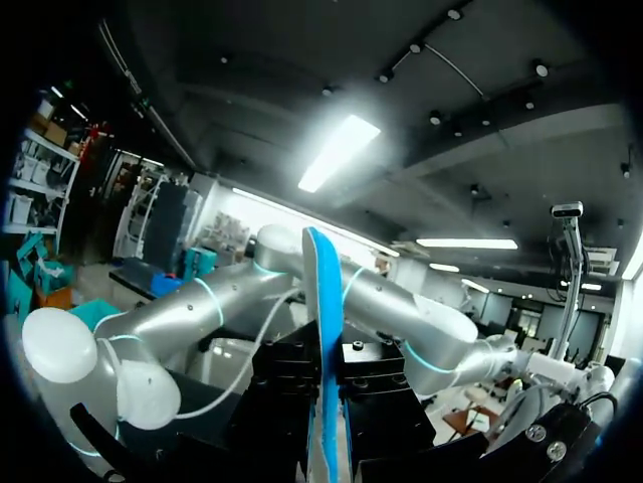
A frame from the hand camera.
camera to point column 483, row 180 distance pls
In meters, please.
2.278 meters
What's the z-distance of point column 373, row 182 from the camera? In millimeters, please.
3247 millimeters
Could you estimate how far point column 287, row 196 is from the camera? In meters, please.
5.169 meters
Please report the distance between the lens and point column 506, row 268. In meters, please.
4.421 meters
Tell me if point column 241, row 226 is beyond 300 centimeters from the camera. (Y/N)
Y
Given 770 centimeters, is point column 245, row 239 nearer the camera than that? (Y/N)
Y
